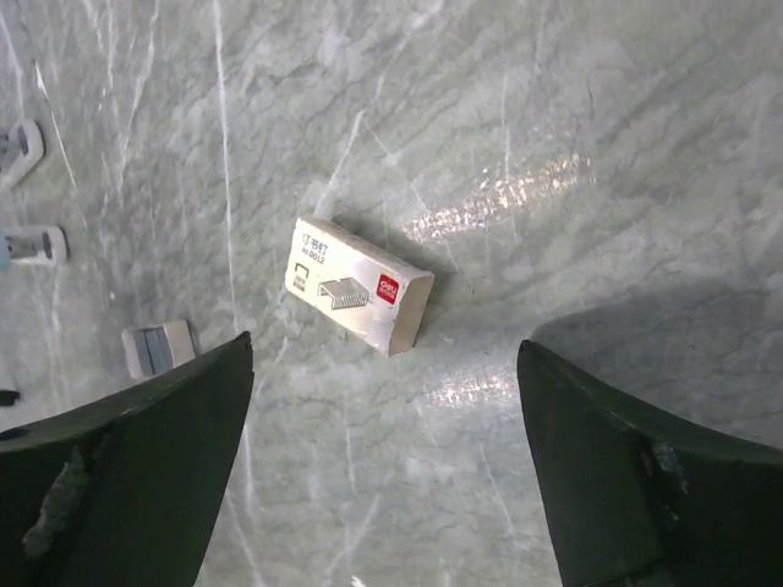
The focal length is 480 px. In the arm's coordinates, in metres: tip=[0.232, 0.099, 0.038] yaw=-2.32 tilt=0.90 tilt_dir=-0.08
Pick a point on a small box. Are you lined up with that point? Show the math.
Small box: at (365, 287)
Where the gripper would land if it went straight down: (436, 329)
Offset right in the image ≈ -0.019 m
Offset up in the image ≈ 0.016 m
Image right, in the arm's axes = (cos(yaw), sin(yaw)) = (cos(-2.32), sin(-2.32)) = (-0.681, -0.732)
Image up, in the arm's axes = (-sin(yaw), cos(yaw)) = (0.732, -0.681)
Move = offset right · image right + offset up · image up = -0.019 · (-0.681, -0.732) + 0.016 · (0.732, -0.681) = (0.025, 0.003) m
New position = tip + move = (0.232, 0.099) + (0.025, 0.003) = (0.257, 0.102) m
Length of the move = √(0.025² + 0.003²) = 0.025 m
Lined up (within 0.02 m)? 0.025 ≥ 0.02, so no
